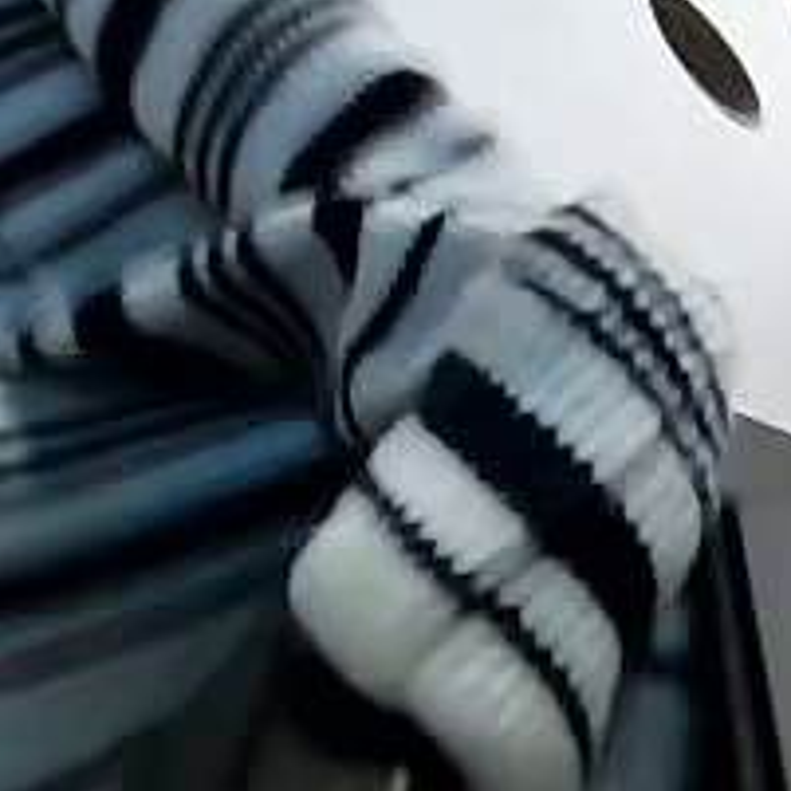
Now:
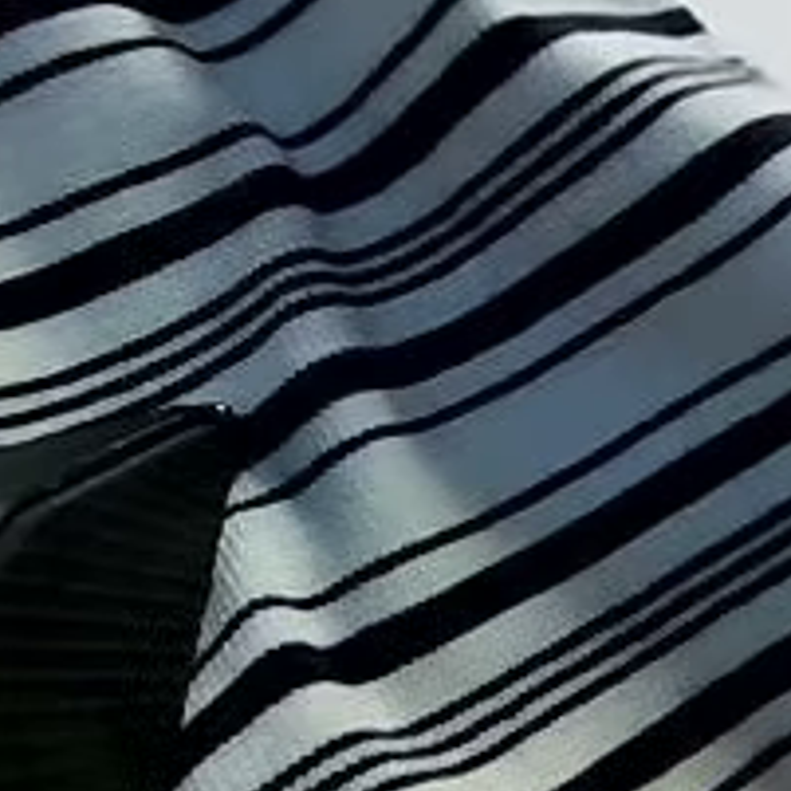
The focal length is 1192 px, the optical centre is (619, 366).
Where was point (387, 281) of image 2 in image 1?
moved
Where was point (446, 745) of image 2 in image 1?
moved
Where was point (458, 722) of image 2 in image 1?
moved
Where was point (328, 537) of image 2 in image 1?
moved
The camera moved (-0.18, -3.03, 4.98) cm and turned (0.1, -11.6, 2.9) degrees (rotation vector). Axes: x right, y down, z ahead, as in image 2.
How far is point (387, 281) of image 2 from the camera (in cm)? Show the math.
In image 1: it moved, so can't triangulate
Estimated depth ≈ 12.3 cm
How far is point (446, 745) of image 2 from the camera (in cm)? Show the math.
In image 1: it moved, so can't triangulate
Estimated depth ≈ 10.1 cm
